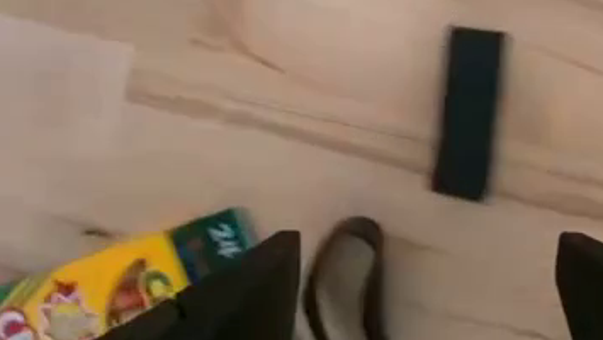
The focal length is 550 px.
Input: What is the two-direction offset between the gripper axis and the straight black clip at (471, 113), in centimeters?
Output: 2.2 centimetres to the right, 0.4 centimetres up.
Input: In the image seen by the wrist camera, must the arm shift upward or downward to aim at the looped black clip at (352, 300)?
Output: Down.
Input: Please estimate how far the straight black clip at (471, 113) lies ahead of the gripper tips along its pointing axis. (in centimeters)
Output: 8.8 centimetres.
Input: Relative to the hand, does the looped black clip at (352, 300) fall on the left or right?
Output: Left.
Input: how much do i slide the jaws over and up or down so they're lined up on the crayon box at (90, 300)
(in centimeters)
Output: 10.7 centimetres to the left, 5.4 centimetres down.
